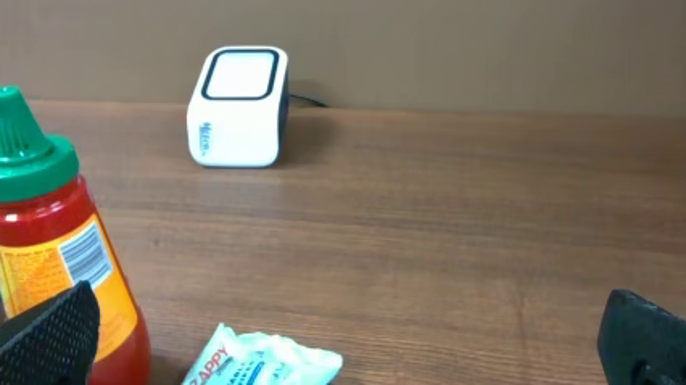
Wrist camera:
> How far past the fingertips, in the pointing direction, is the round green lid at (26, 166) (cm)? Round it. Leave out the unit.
12
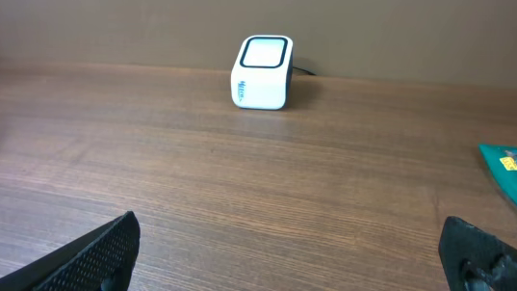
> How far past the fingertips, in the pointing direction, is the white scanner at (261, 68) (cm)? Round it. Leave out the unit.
41
